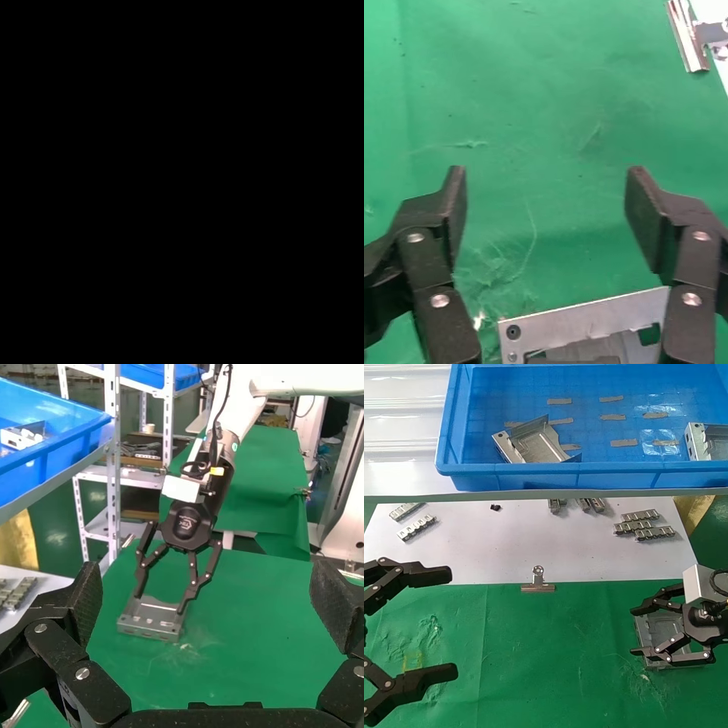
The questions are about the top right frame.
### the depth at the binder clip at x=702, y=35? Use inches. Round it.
13 inches

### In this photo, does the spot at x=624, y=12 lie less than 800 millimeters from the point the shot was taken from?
yes

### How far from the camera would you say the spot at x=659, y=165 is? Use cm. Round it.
28 centimeters

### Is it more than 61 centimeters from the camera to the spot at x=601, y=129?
no

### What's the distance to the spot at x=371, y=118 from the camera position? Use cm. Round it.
27 centimeters

